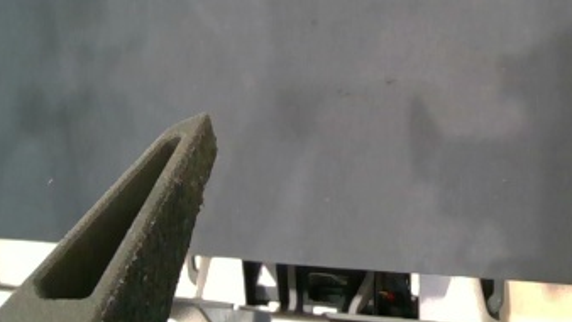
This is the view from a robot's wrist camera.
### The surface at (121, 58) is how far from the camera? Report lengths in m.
0.397

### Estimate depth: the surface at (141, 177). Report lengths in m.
0.106

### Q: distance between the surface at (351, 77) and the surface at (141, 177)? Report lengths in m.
0.241

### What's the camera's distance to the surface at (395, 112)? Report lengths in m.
0.324

